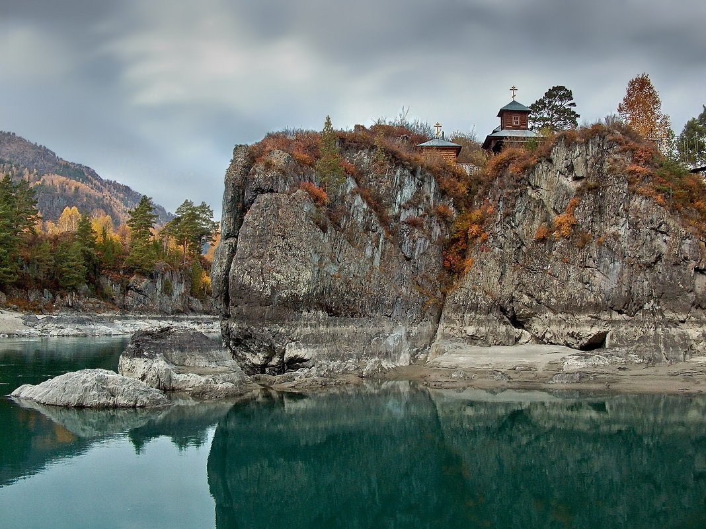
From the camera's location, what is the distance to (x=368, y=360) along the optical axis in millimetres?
40312

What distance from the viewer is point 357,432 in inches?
1051

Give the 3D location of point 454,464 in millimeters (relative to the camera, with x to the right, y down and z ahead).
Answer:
(4039, 7973, 22109)

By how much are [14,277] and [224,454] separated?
6757 cm

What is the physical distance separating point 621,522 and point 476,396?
1770 cm

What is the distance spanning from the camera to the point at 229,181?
42938 mm

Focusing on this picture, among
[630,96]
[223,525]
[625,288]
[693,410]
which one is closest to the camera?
[223,525]

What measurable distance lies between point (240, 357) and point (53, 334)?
41.9 metres

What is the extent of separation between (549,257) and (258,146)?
2456 centimetres

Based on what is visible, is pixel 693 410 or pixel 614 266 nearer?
pixel 693 410

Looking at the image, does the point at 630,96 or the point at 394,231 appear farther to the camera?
the point at 630,96

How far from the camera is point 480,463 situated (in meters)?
22.3

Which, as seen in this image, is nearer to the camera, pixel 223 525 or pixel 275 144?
pixel 223 525

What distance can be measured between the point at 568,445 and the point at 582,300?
64.6ft

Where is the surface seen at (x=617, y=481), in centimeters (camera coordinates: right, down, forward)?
(946, 775, 1984)

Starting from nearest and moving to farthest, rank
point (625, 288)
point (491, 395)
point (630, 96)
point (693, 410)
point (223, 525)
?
point (223, 525), point (693, 410), point (491, 395), point (625, 288), point (630, 96)

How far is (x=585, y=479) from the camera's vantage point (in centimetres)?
2008

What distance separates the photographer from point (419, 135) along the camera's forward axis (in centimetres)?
5803

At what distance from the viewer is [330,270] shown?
4075 cm

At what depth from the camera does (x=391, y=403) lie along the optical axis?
1277 inches

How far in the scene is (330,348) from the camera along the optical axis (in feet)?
130

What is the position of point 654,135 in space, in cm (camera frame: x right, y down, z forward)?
(3168, -1356, 5844)

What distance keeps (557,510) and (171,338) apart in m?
26.5
